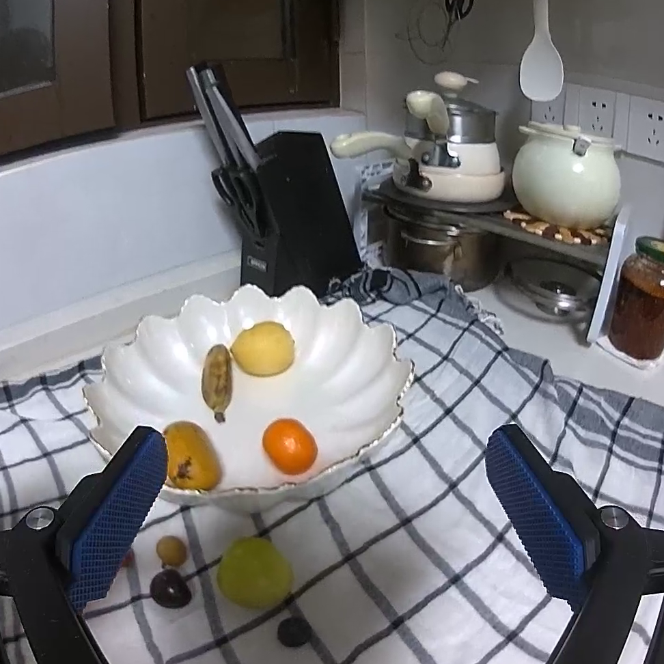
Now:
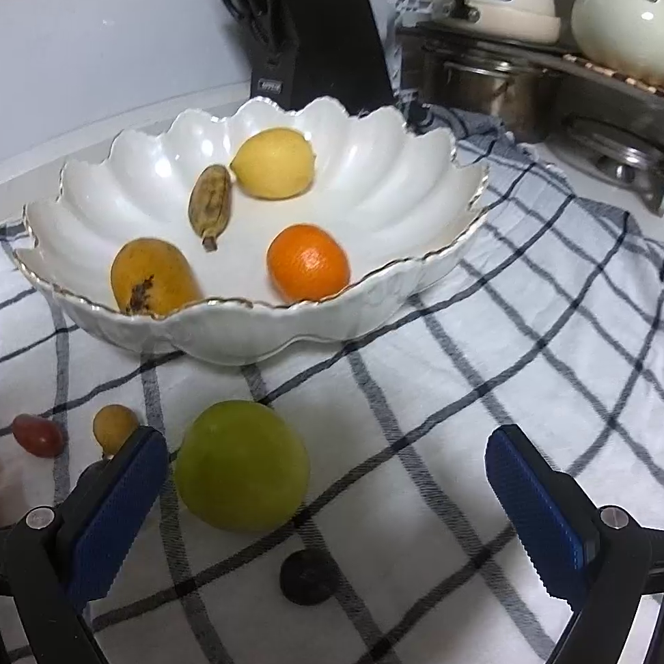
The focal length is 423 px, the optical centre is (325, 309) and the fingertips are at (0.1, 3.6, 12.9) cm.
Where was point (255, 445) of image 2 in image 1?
[261, 560]
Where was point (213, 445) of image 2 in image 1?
[238, 561]
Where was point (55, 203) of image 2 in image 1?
[103, 383]
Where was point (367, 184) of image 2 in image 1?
[332, 365]
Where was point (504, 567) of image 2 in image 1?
[412, 628]
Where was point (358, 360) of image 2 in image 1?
[323, 504]
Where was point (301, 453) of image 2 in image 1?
[287, 564]
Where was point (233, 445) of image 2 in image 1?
[249, 560]
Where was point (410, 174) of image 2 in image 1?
[362, 361]
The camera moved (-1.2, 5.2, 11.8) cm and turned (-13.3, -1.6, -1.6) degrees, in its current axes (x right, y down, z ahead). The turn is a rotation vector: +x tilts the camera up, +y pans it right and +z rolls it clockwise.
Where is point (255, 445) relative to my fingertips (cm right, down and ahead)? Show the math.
Match in image 1: (261, 560)
Lens distortion: too large to triangulate
Depth ≈ 13.1 cm
Right of the camera ≈ -2.3 cm
Down from the camera ≈ 4.4 cm
From the fingertips = (right, down, depth) − fingertips = (-2.3, 4.4, 13.1) − (0.1, 3.6, 12.9) = (-2.4, 0.8, 0.2) cm
Between the fingers? maybe
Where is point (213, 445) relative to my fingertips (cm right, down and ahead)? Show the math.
Match in image 1: (238, 561)
Lens distortion: too large to triangulate
Depth ≈ 12.9 cm
Right of the camera ≈ -3.7 cm
Down from the camera ≈ 4.4 cm
From the fingertips = (right, down, depth) − fingertips = (-3.7, 4.4, 12.9) − (0.1, 3.6, 12.9) = (-3.8, 0.8, 0.0) cm
Between the fingers? maybe
